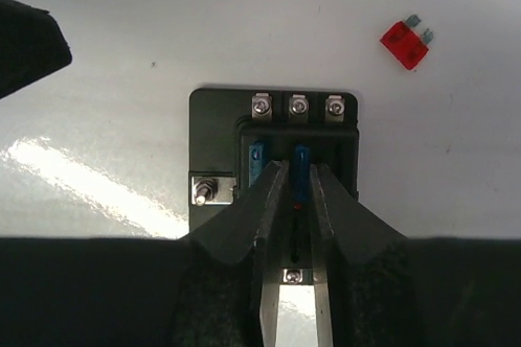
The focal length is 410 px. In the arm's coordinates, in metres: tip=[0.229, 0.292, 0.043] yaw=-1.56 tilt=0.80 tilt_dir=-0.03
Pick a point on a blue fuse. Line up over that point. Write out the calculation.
Blue fuse: pixel (303, 155)
Where the gripper would land: (289, 166)
Error right in the picture ≈ 0.005 m
Error up in the picture ≈ 0.005 m
Picture right, in the arm's axes = (cos(yaw), sin(yaw)) = (cos(-1.56), sin(-1.56)) = (0.011, -1.000)
Picture up, in the arm's axes = (-sin(yaw), cos(yaw)) = (1.000, 0.011)
Move = error right × picture right + error up × picture up = 0.005 × (0.011, -1.000) + 0.005 × (1.000, 0.011) = (0.005, -0.005) m
Goal = tip + move = (0.229, 0.292) + (0.005, -0.005) = (0.234, 0.287) m
Length of the move = √(0.005² + (-0.005)²) = 0.007 m
Lined up to begin with (within 0.02 m)? 0.007 < 0.02, so yes
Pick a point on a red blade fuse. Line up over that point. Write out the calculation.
Red blade fuse: pixel (408, 40)
Where the gripper would land: (289, 166)
Error right in the picture ≈ 0.051 m
Error up in the picture ≈ 0.050 m
Picture right, in the arm's axes = (cos(yaw), sin(yaw)) = (cos(-1.56), sin(-1.56)) = (0.011, -1.000)
Picture up, in the arm's axes = (-sin(yaw), cos(yaw)) = (1.000, 0.011)
Move = error right × picture right + error up × picture up = 0.051 × (0.011, -1.000) + 0.050 × (1.000, 0.011) = (0.051, -0.050) m
Goal = tip + move = (0.229, 0.292) + (0.051, -0.050) = (0.280, 0.242) m
Length of the move = √(0.051² + (-0.050)²) = 0.071 m
Lined up to begin with (within 0.02 m)? 0.071 ≥ 0.02, so no
